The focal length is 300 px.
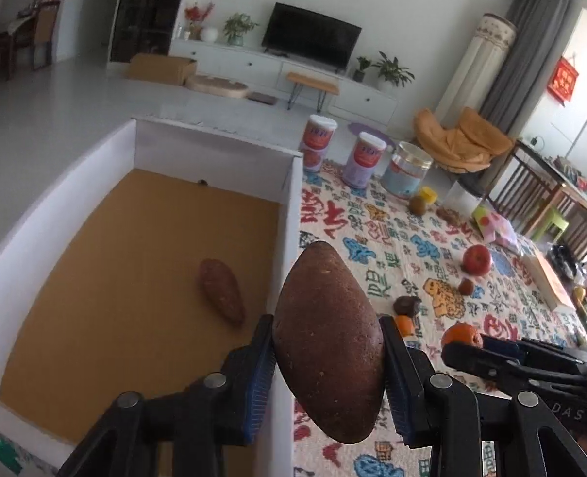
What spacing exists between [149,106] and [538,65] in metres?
3.341

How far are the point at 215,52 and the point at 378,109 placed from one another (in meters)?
1.730

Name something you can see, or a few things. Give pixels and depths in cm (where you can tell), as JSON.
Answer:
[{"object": "orange", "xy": [461, 335]}, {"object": "brown sweet potato", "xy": [329, 342], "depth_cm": 9.1}, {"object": "white box", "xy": [288, 235], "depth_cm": 33.2}]

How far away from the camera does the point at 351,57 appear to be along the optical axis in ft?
8.376

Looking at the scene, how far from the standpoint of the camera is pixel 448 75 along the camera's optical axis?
2.513 meters

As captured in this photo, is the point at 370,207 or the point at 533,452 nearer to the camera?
the point at 533,452

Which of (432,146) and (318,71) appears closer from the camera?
(432,146)

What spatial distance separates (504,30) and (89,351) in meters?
3.404

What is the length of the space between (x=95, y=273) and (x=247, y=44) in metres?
2.975

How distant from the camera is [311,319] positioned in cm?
9.8

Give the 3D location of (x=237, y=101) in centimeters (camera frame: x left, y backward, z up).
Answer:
(51.4, -242.6, 120.0)

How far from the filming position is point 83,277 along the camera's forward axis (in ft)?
1.020

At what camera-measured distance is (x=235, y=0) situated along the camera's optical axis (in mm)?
2229

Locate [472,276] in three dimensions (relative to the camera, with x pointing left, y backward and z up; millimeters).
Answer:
(-380, -554, -81)

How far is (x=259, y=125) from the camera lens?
2143 millimetres

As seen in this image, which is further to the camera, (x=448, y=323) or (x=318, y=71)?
(x=318, y=71)

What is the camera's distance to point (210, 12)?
2301 mm

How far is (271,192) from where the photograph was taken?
0.523m
